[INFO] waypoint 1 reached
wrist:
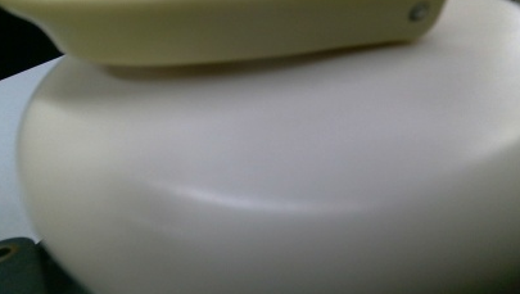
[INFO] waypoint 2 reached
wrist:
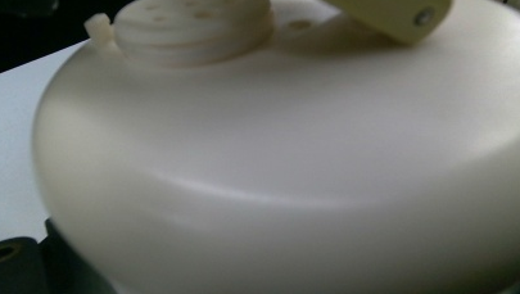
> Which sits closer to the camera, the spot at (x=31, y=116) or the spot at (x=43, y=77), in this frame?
The spot at (x=31, y=116), by the look of it.
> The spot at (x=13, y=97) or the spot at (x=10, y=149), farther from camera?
The more distant is the spot at (x=13, y=97).
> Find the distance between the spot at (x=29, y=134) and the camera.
22.6 centimetres.
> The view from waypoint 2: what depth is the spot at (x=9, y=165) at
It's 19.9 centimetres away.
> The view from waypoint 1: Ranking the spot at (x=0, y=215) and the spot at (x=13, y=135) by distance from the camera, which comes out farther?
The spot at (x=13, y=135) is further away.
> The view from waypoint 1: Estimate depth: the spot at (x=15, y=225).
Approximately 16.3 centimetres.
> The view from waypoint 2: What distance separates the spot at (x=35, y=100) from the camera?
I'd estimate 26.5 centimetres.
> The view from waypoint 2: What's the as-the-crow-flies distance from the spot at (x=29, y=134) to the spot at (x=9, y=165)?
The distance is about 3.6 centimetres.
